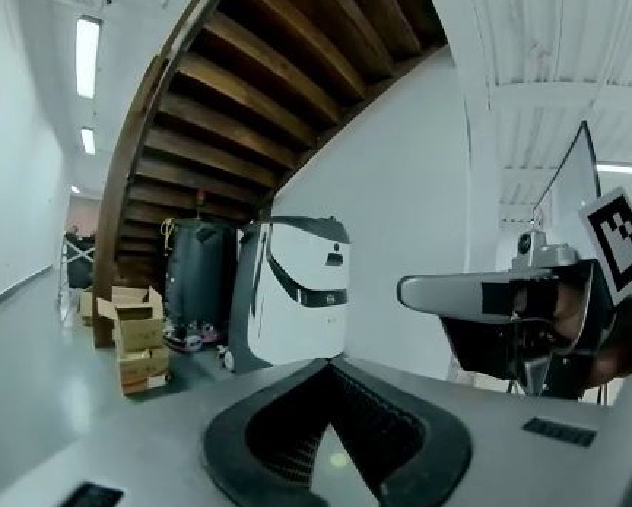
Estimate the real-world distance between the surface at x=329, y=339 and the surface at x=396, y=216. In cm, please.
89.0 centimeters
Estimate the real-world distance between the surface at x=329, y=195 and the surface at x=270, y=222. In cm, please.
69.8 centimeters
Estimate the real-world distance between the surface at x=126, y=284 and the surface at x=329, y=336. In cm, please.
246.3 centimeters
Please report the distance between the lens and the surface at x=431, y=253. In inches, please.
48.1 inches
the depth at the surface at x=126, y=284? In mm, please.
2118 millimeters
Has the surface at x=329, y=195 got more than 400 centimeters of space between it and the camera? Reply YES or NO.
NO
